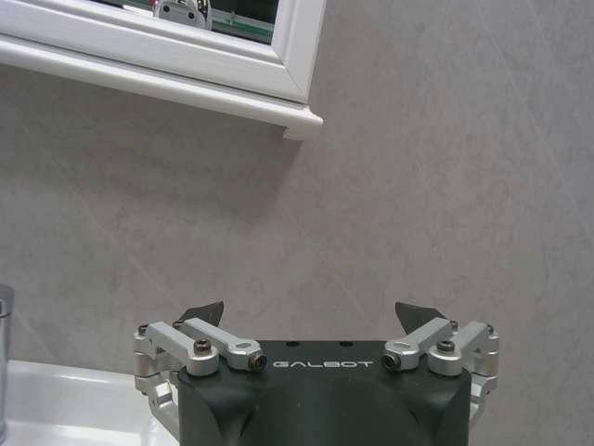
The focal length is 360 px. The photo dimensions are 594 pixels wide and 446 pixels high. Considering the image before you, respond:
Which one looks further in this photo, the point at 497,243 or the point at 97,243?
the point at 497,243

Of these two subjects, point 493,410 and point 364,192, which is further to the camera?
point 493,410

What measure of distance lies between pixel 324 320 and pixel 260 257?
13.2cm

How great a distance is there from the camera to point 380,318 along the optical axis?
1.761 ft

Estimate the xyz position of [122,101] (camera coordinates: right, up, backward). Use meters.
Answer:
(-0.214, 0.158, -0.457)

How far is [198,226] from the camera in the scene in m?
0.487

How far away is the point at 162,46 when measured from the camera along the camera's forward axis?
351mm

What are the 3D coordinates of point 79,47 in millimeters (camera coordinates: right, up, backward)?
(-204, 171, -344)

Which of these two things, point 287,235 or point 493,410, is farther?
point 493,410

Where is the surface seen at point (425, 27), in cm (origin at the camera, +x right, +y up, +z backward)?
(18.4, 27.2, -49.1)

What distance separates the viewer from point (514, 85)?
1.687 ft

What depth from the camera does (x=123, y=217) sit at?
1.556 feet

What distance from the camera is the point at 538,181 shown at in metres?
0.534

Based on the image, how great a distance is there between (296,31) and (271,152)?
161 mm

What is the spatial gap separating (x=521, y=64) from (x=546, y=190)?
188 millimetres

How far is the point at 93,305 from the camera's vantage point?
483 mm

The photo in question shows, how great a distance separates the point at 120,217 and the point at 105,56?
0.203m

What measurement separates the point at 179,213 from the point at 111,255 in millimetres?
105

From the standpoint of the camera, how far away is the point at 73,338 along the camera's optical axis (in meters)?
0.486

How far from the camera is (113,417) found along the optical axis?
1.570 feet

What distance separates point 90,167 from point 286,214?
0.855 feet
